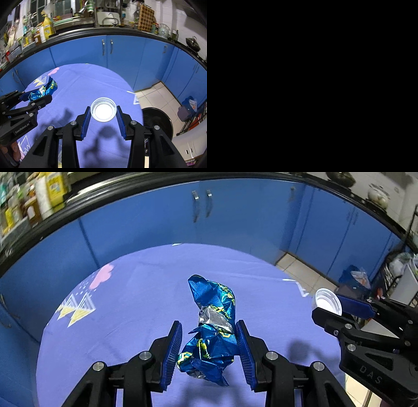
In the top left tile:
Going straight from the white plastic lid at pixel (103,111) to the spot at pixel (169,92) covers 1.470 m.
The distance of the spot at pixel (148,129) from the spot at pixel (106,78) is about 0.290 m.
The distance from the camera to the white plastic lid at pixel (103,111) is 0.122 m.
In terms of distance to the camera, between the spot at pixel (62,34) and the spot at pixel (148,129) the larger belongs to the spot at pixel (62,34).
